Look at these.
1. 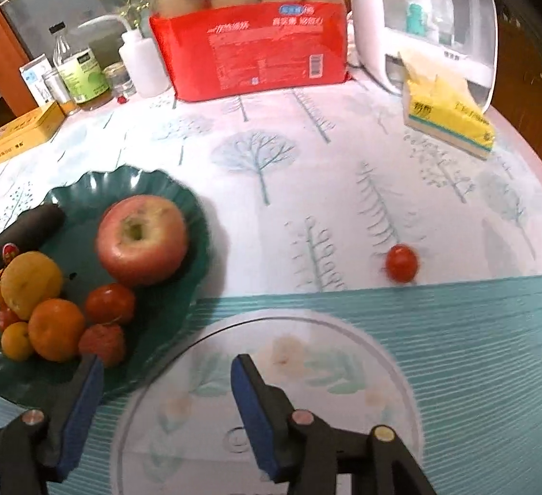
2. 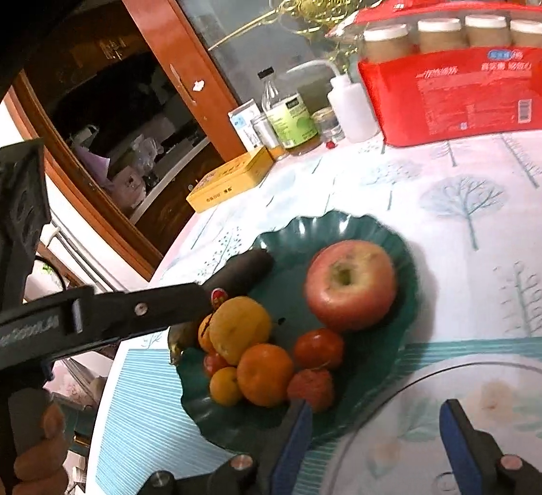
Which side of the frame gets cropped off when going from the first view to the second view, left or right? right
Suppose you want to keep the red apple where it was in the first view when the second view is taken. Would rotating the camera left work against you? yes
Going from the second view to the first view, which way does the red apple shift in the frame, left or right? left
